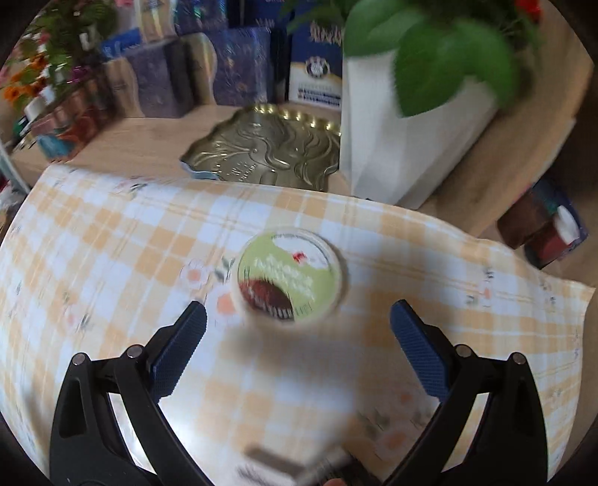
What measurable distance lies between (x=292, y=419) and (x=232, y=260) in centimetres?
13.4

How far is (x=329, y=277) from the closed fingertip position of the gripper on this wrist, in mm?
45

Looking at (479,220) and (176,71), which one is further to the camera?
(176,71)

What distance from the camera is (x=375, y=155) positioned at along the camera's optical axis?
0.20m

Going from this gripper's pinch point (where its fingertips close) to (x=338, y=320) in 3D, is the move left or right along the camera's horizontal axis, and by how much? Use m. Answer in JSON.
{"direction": "right", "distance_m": 0.028}

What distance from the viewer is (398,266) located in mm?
195

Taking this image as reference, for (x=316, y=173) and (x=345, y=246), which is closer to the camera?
(x=345, y=246)

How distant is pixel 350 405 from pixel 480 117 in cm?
25.2

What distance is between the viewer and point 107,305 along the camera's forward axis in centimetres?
14.7

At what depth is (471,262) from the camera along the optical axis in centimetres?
20.1

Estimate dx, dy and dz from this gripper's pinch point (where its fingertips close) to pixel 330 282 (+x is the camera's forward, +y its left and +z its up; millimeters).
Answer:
(37, -22, 5)

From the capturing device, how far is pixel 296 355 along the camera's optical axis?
0.15 m

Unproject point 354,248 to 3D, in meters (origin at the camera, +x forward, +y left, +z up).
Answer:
(0.201, -0.049, -0.008)

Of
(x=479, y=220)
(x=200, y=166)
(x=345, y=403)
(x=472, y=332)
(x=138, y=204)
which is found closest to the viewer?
(x=345, y=403)

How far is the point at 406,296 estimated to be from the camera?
0.18 metres

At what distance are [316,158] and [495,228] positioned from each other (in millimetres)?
271

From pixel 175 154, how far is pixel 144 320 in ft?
0.84

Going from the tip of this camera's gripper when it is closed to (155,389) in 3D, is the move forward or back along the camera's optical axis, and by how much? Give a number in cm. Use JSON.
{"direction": "back", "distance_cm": 7.5}

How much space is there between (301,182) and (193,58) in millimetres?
331

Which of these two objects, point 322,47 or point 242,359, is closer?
point 242,359

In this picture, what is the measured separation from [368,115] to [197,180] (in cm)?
19.2

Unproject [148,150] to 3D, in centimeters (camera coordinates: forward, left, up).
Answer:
(30.6, 25.3, 14.9)

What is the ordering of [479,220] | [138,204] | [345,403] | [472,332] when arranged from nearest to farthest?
[345,403] → [472,332] → [479,220] → [138,204]

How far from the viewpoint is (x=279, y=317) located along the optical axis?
5.82 inches

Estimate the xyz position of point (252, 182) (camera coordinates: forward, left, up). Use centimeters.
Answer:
(27.0, 5.6, 6.8)

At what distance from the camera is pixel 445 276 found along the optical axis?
0.19 metres

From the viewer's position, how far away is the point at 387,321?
0.17 m
